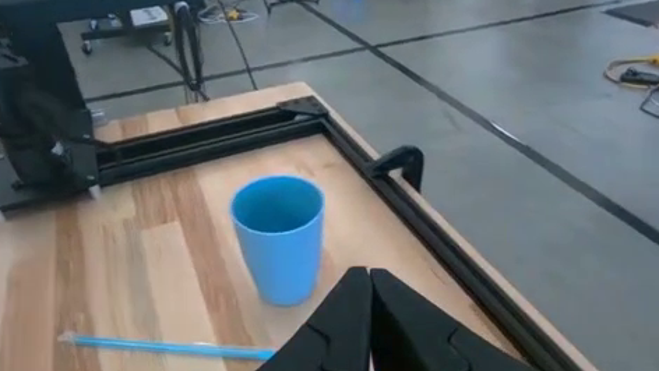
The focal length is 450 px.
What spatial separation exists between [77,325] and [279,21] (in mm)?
3809

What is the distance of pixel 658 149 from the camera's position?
2115 millimetres

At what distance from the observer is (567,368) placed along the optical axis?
34.3cm

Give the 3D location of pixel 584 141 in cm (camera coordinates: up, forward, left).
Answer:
(21.1, 220.1, -123.6)

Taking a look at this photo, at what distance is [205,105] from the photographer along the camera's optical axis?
0.74 m

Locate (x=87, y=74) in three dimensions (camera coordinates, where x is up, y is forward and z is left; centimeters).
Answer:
(72.3, 296.8, 158.4)

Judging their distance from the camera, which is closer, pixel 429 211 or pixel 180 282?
pixel 180 282

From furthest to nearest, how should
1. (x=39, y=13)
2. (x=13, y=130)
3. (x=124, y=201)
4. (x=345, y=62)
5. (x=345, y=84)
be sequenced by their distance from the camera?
(x=345, y=62)
(x=345, y=84)
(x=39, y=13)
(x=124, y=201)
(x=13, y=130)

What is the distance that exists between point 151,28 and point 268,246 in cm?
365.8

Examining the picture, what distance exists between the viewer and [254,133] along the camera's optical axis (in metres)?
0.66

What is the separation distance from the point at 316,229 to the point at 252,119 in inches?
14.01

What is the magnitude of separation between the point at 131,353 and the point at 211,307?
7.7 centimetres

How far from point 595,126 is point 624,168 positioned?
0.40m

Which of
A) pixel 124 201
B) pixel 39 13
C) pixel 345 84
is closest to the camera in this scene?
pixel 124 201

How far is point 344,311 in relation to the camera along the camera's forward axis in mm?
78

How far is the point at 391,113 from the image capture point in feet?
8.18

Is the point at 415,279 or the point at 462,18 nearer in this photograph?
the point at 415,279

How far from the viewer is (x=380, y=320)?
0.08 m

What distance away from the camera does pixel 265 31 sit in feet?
12.12

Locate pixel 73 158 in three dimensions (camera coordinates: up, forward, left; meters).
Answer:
(0.034, 0.573, 0.327)

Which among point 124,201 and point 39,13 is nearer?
point 124,201

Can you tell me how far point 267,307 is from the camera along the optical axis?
41.8 cm

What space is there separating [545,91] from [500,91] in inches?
9.98
